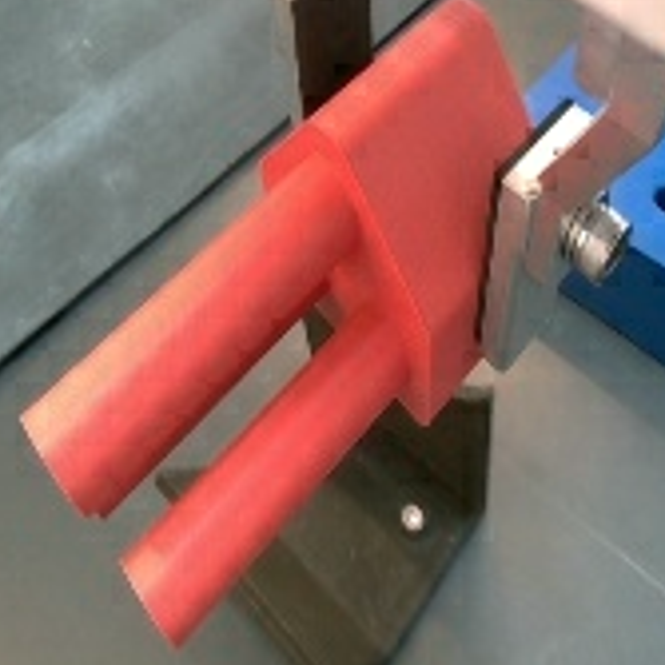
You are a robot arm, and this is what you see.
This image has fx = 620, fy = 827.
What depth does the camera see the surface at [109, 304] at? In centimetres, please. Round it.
That's 42 centimetres.
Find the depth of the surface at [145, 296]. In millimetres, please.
Approximately 419 millimetres.
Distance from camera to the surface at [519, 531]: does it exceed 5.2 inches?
yep
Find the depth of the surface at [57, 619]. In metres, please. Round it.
The camera is 0.31 metres from the surface at [57, 619].
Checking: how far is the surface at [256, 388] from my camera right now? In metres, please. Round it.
About 0.37 metres from the camera.
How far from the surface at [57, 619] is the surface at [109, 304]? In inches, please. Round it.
About 6 inches apart.
